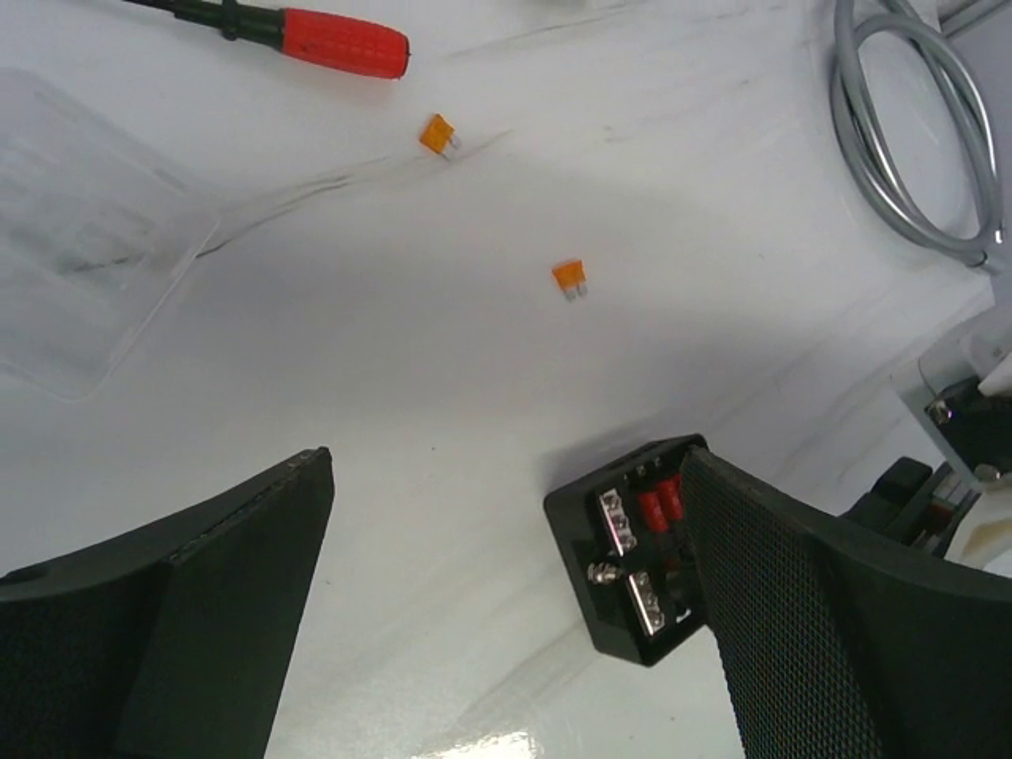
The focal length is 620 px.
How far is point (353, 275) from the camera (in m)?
0.276
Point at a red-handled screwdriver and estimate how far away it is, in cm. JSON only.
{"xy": [367, 48], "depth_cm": 27.9}
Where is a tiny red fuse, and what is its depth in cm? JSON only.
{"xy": [652, 509], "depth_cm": 29.5}
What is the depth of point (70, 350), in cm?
21.9
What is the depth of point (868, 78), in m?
0.567
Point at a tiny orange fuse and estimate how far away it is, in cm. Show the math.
Location: (437, 138)
Endpoints: (427, 125), (455, 153)
Size in the image = sqrt((455 - 427)**2 + (153 - 125)**2) = 40 px
Physical size ~ 1.9 cm
Distance = focal length * physical size / size in the image = 620 * 1.9 / 40 = 29.4 cm
